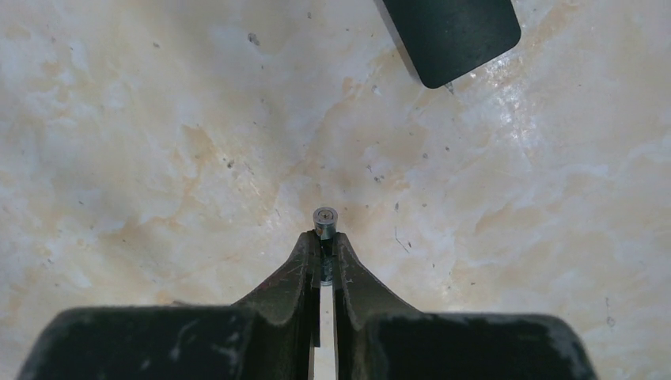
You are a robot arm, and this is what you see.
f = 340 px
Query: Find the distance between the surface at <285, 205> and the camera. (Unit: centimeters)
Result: Around 17.7 centimeters
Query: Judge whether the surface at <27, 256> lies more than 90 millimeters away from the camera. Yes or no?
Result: Yes
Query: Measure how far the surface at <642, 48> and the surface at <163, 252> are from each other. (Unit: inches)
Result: Around 9.7 inches
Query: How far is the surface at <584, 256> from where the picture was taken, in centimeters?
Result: Around 17.2 centimeters
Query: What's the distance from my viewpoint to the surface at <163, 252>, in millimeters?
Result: Around 200 millimeters
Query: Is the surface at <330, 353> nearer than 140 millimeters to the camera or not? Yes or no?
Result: No
